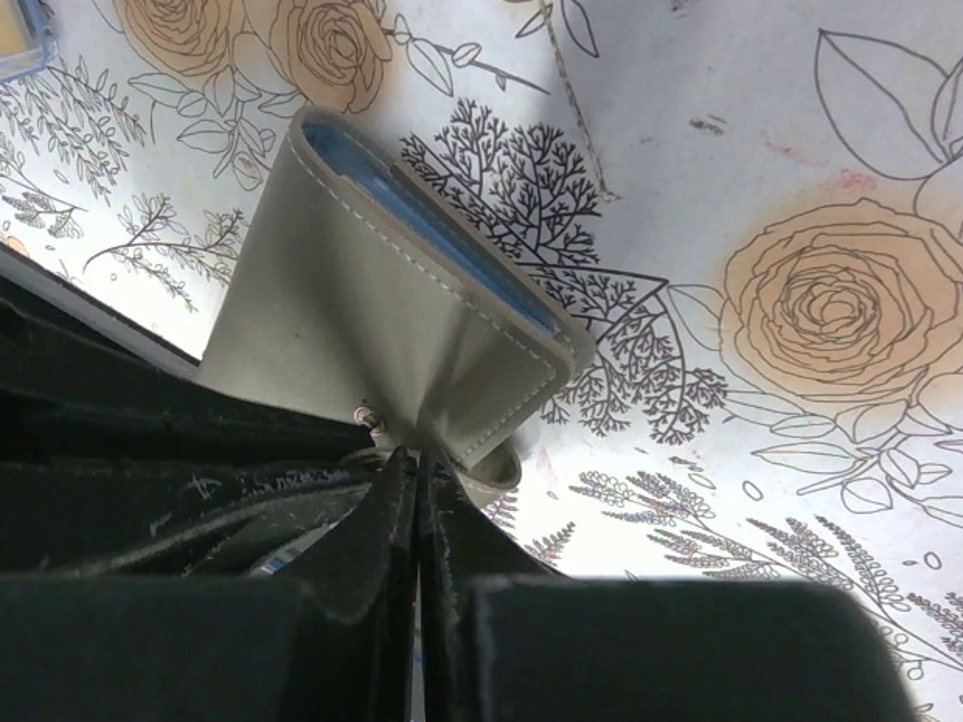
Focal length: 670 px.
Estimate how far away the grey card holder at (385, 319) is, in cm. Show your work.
Physical span ≈ 7.6 cm
Edge pixels: (246, 241), (581, 366)
Span in pixels = √((581 - 246)² + (366 - 241)²) = 358 px
Distance = focal length · physical span / span in pixels = 670 · 7.6 / 358 = 14.2 cm
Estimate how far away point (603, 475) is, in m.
0.162
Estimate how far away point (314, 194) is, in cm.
12.9
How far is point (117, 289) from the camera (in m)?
0.221
